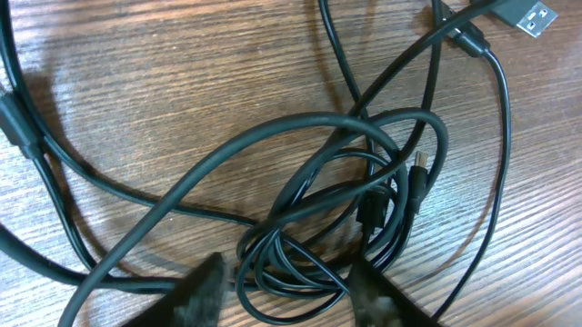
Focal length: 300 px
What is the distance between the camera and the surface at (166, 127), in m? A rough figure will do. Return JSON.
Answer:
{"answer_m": 0.11}
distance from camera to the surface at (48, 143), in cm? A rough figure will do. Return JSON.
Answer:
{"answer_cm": 10}
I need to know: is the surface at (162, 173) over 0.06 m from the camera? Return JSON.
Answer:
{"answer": true}
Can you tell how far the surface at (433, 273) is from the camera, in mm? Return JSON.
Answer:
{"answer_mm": 184}
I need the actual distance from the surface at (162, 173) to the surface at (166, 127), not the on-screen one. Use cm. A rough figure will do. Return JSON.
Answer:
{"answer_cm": 2}
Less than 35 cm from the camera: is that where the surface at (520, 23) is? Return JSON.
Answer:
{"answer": true}
